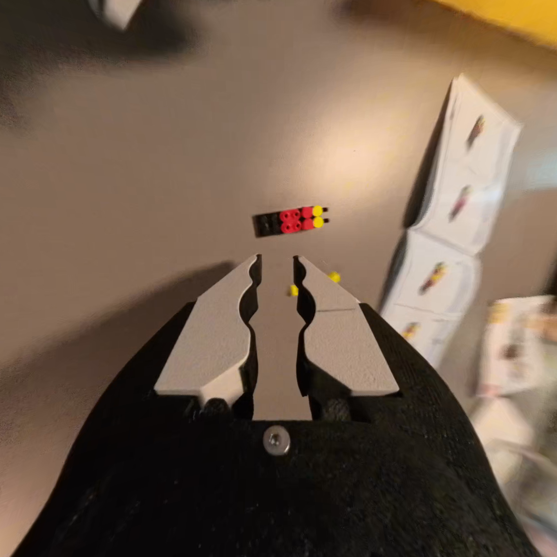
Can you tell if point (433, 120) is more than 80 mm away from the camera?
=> yep
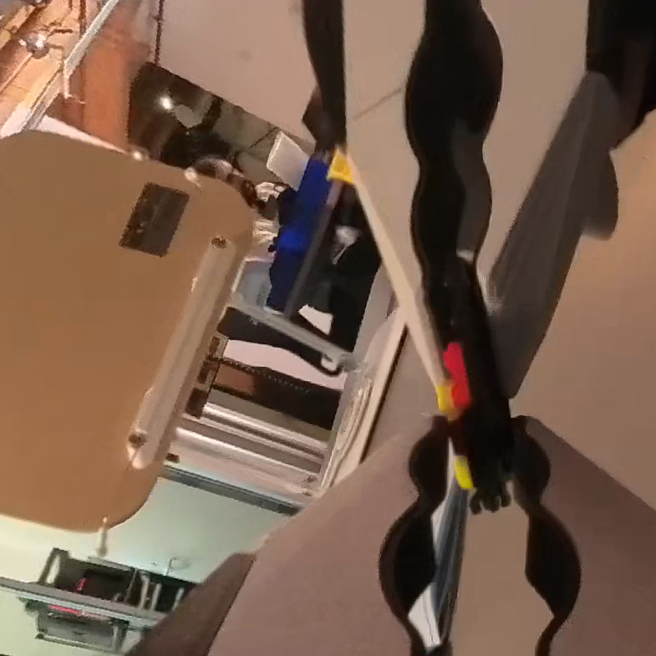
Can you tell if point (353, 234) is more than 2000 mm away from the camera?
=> yep
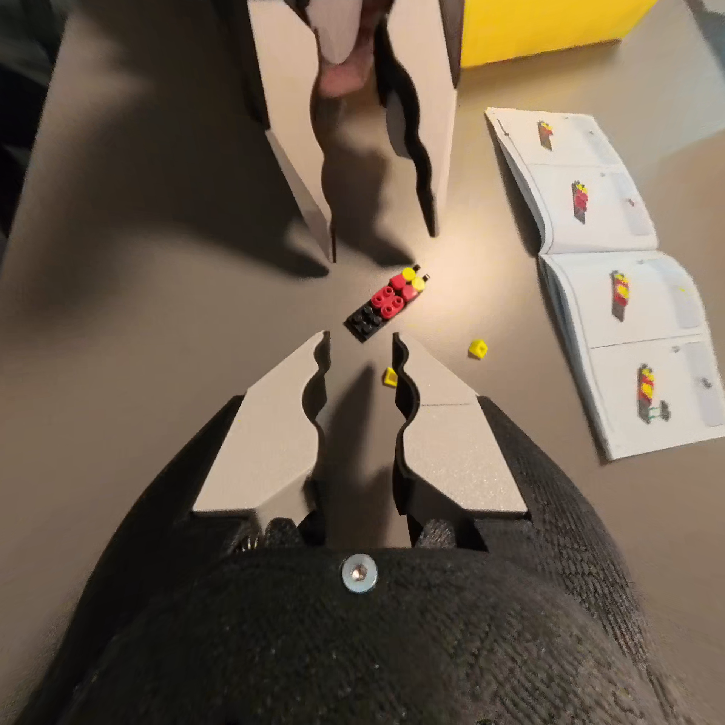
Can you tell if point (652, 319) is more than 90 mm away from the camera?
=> yep
